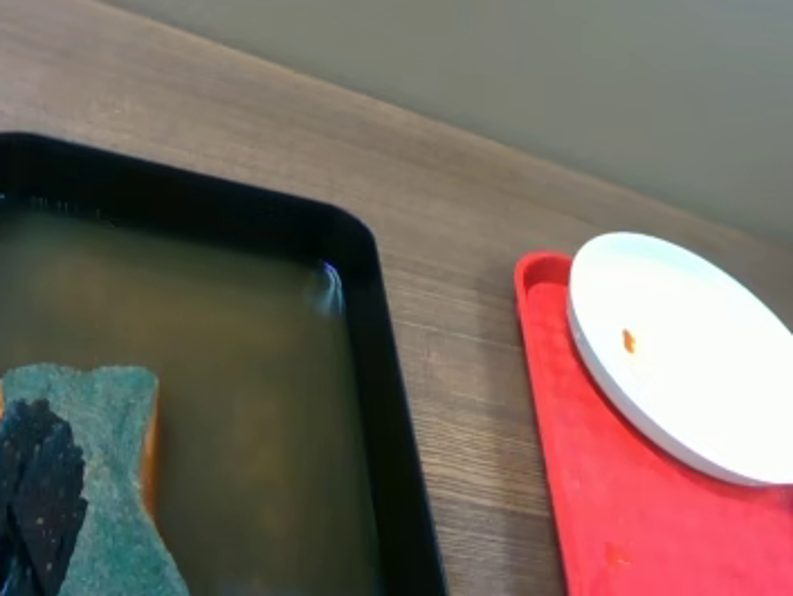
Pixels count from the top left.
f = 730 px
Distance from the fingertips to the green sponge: 18.6 cm.
